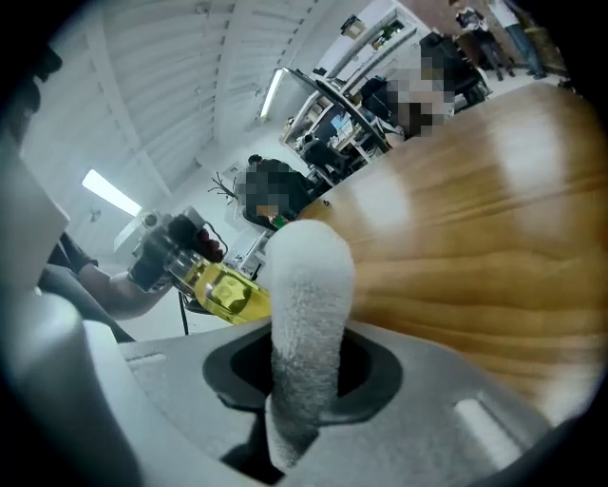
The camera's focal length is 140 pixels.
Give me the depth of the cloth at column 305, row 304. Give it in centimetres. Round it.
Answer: 7 centimetres
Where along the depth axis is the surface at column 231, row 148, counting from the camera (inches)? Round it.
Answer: 104 inches
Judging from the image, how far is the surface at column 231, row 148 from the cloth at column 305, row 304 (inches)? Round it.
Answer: 147 inches
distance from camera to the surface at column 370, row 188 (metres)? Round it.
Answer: 0.30 metres
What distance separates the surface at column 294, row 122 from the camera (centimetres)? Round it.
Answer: 273 centimetres
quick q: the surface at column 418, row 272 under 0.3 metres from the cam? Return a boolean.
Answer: true
